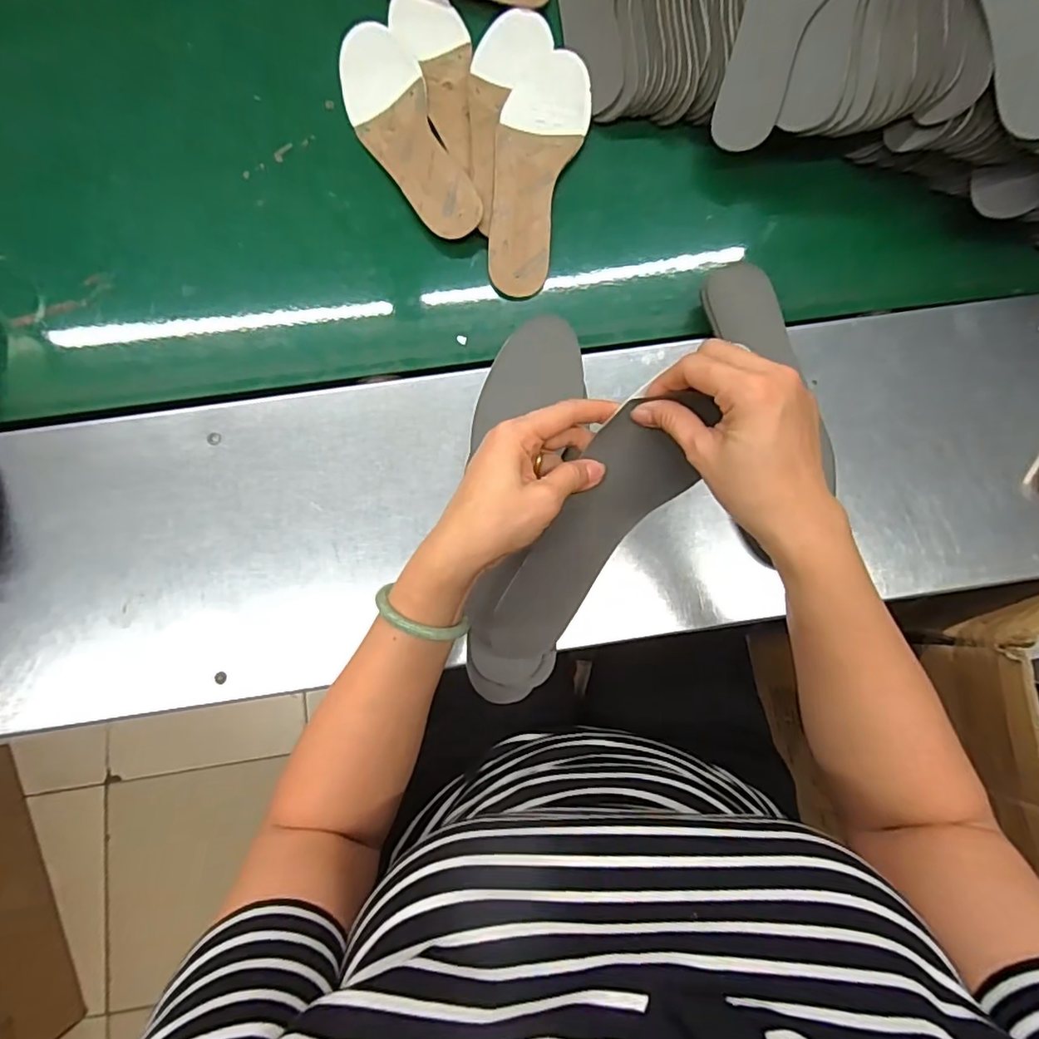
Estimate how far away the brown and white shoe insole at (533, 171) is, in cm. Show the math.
Endpoints: (564, 48), (496, 290)
Real size ≈ 24.0 cm
Size in the image = √((564 - 496)² + (290 - 48)²) = 251 px
Focal length ≈ 570 px
Distance from the camera = focal length × real size / size in the image = 570 × 24.0 / 251 = 54.5 cm
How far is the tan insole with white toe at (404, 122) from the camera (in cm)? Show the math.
Endpoints: (356, 24), (453, 240)
Real size ≈ 22.8 cm
Size in the image = √((453 - 356)² + (240 - 24)²) = 237 px
Distance from the camera = focal length × real size / size in the image = 570 × 22.8 / 237 = 54.8 cm
